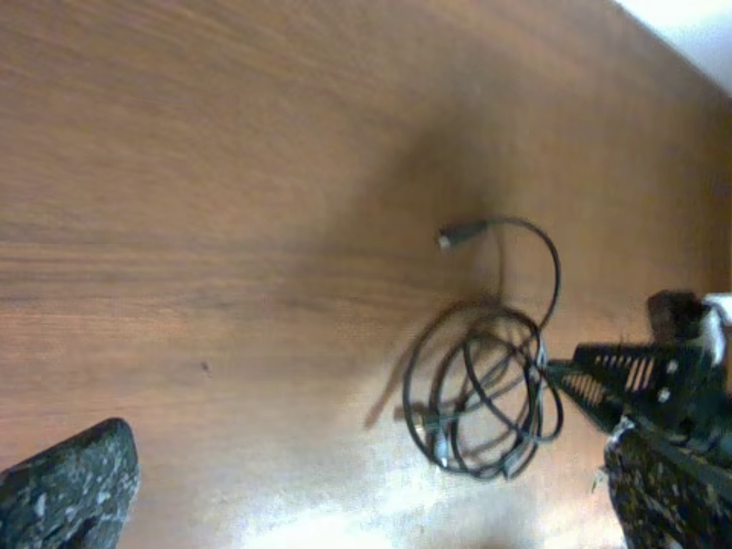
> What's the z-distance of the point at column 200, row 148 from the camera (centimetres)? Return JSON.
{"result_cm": 33.1}
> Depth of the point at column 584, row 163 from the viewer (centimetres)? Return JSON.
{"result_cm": 60.0}
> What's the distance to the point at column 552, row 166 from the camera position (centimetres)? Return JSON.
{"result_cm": 55.9}
